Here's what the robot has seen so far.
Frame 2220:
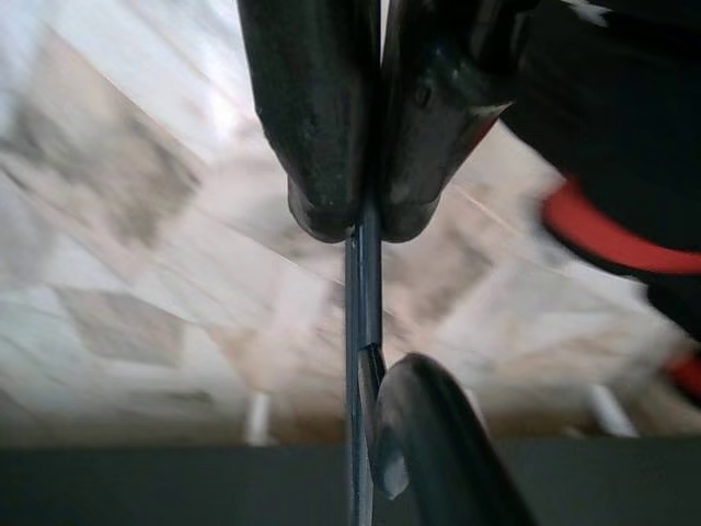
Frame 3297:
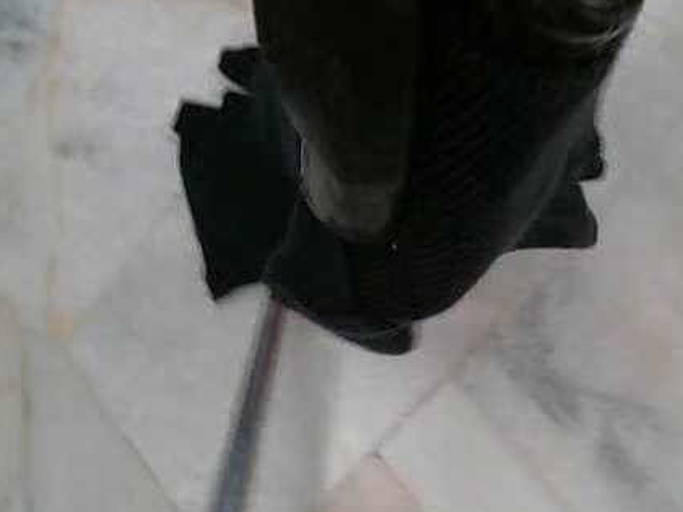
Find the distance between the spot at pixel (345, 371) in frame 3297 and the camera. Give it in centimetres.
64.8cm
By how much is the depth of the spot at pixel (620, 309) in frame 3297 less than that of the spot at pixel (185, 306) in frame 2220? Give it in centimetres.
41.0cm
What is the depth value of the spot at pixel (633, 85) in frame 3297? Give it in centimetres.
58.7cm
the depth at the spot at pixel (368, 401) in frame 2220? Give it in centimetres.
7.9cm
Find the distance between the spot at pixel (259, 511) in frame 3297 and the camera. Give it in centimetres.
67.8cm
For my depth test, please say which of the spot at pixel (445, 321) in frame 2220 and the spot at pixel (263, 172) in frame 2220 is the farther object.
The spot at pixel (445, 321) in frame 2220
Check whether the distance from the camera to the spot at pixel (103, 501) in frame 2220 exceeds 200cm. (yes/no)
No
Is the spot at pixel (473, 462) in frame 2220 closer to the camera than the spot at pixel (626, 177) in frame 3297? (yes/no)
Yes
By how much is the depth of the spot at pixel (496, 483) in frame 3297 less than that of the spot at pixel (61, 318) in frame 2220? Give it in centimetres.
38.8cm
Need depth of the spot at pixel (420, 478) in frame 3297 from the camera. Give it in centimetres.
65.0cm
